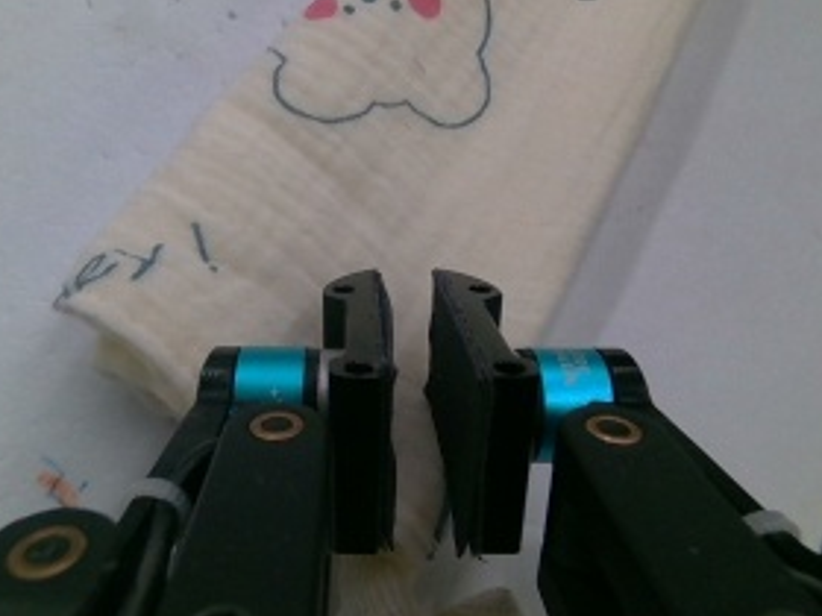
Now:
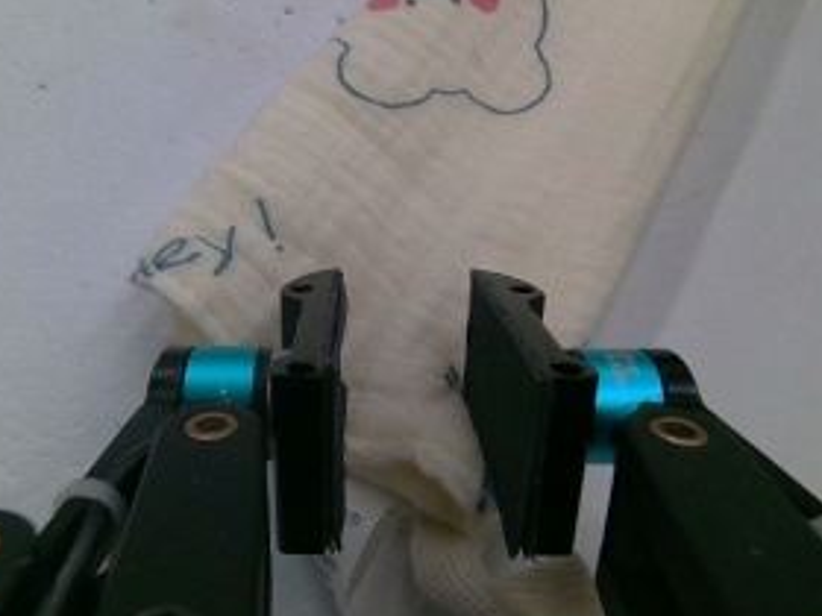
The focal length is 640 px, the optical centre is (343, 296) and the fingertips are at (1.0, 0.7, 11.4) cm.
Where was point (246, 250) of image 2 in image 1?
[181, 271]
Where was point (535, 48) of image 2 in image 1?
[478, 56]
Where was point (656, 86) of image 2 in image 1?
[600, 98]
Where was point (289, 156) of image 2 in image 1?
[226, 180]
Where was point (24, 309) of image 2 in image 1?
out of view
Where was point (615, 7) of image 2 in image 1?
[558, 16]
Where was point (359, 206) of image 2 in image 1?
[303, 229]
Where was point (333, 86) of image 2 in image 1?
[268, 102]
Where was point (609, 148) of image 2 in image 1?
[552, 160]
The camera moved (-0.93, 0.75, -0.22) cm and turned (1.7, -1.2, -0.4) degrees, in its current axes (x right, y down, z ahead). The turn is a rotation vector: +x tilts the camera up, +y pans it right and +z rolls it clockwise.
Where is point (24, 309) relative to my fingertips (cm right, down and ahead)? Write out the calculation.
Match in image 1: out of view, so can't triangulate
Depth ≈ 12.1 cm
Right of the camera = (x - centre x) * depth / focal length = (24 - 343) * 12.1 / 640 = -6.0 cm
Down from the camera = (y - centre y) * depth / focal length = (309 - 296) * 12.1 / 640 = 0.2 cm
From the fingertips = (right, down, depth) - fingertips = (-6.0, 0.2, 12.1) - (1.0, 0.7, 11.4) = (-7.0, -0.5, 0.7) cm
Between the fingers? no
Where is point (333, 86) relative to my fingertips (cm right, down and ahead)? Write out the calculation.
Match in image 1: (268, 102)
Lens distortion: small
With the camera's turn undone = (268, 102) rotated by (-1.7, 1.2, 0.4) degrees = (283, 122)
Shift in x = 283 - 333 = -50 px
Pixels from centre = 283 - 343 = -60 px
Depth = (focal length * move right - pixels from centre * move ahead) / shift = (640 * (-0.93) - (-60) * (-0.22)) / (-50) = (-595.2 - 13.2) / (-50) = -608.4 / (-50) = 12.2 cm
Right of the camera = (x - centre x) * depth / focal length = (333 - 343) * 12.2 / 640 = -0.2 cm
Down from the camera = (y - centre y) * depth / focal length = (86 - 296) * 12.2 / 640 = -4.0 cm
From the fingertips = (right, down, depth) - fingertips = (-0.2, -4.0, 12.2) - (1.0, 0.7, 11.4) = (-1.2, -4.7, 0.8) cm
Between the fingers? no
